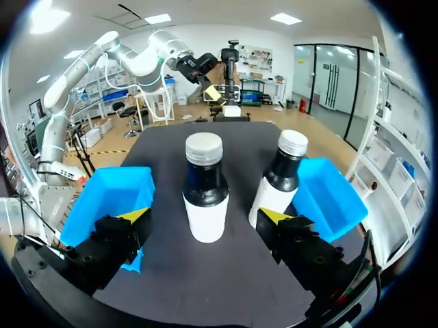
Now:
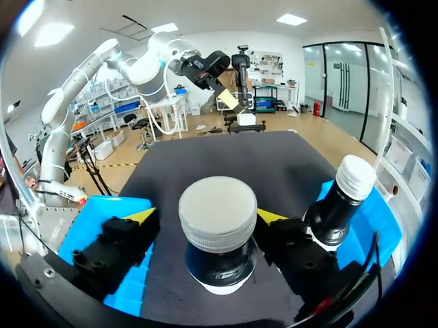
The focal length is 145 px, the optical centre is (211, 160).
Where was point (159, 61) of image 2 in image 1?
[157, 57]
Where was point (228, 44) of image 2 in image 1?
[219, 38]
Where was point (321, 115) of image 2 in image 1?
[307, 112]
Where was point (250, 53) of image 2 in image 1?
[241, 47]
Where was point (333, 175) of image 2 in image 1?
hidden
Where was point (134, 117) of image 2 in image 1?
[122, 105]
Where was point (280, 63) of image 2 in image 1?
[270, 59]
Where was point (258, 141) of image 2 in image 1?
[238, 129]
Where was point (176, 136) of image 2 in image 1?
[163, 124]
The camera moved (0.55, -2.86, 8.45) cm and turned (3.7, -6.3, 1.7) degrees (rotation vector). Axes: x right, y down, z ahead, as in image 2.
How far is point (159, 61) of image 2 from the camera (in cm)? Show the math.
Same point in image 1: (157, 57)
Lens distortion: too large to triangulate
Depth ≈ 33.2 cm
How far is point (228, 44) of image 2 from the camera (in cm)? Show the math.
Same point in image 1: (219, 38)
Lens distortion: too large to triangulate
Depth ≈ 311.4 cm
